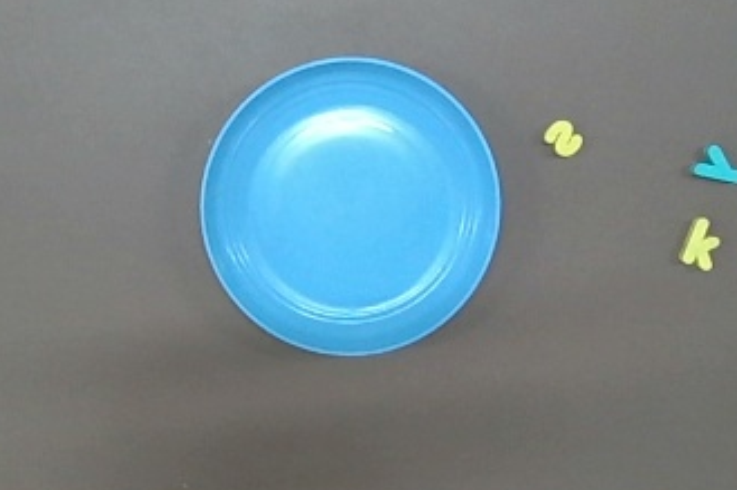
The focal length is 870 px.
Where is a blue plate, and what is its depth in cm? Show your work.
Position in the image: (350, 206)
Edges: (200, 208), (500, 208)
Apparent size = 500 − 200 = 300 px
Physical size ≈ 19.7 cm
Distance from the camera = focal length × physical size / apparent size = 870 × 19.7 / 300 = 57.1 cm
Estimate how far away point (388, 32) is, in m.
0.580
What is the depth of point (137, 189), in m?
0.589
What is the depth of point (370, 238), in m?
0.588
